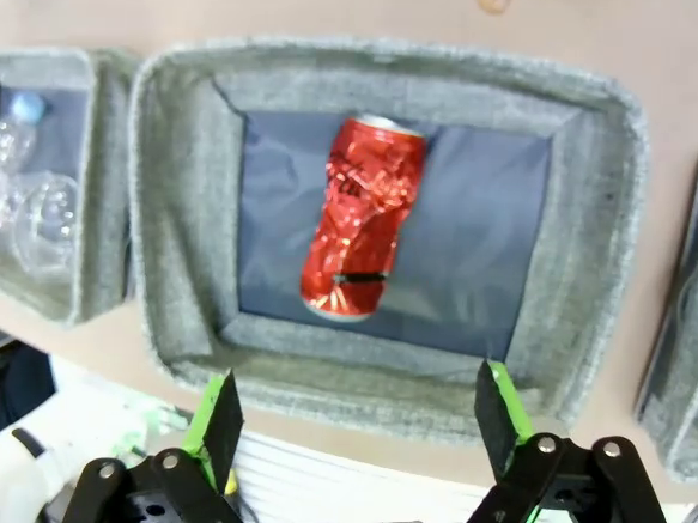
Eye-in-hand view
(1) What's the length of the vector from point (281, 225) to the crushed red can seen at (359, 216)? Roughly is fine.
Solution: roughly 8cm
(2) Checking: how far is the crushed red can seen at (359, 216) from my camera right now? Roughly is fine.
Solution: roughly 26cm
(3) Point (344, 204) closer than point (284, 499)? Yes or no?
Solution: yes
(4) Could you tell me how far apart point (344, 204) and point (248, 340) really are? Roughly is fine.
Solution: roughly 14cm
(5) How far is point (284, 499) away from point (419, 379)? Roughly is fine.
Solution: roughly 41cm
